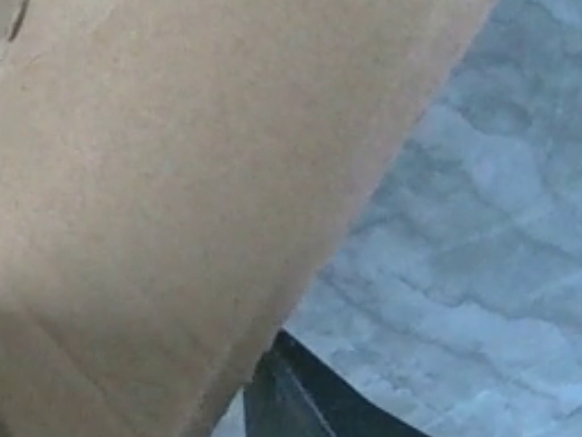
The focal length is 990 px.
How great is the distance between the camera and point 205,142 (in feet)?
0.391

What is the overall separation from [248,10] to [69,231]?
0.036 metres

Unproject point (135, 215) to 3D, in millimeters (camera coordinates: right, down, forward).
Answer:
(-20, 0, 123)

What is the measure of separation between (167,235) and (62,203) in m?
0.015

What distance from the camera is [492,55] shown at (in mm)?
167

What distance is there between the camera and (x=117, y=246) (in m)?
0.124

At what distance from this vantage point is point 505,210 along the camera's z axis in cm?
17.4

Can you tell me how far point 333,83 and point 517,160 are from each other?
0.066 metres

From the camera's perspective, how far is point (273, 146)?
0.386 feet

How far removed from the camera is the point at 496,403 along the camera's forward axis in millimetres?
184

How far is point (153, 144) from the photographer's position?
0.395 ft

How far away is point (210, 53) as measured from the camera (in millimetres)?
117

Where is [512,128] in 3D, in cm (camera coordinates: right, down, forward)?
(3.5, -1.5, 17.0)

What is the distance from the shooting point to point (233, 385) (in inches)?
4.97

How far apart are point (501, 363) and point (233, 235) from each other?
7.9 cm

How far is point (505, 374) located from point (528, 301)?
1.4cm

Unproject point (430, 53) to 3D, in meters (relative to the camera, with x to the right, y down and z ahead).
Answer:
(0.015, -0.018, 0.113)

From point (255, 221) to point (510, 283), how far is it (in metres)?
0.072
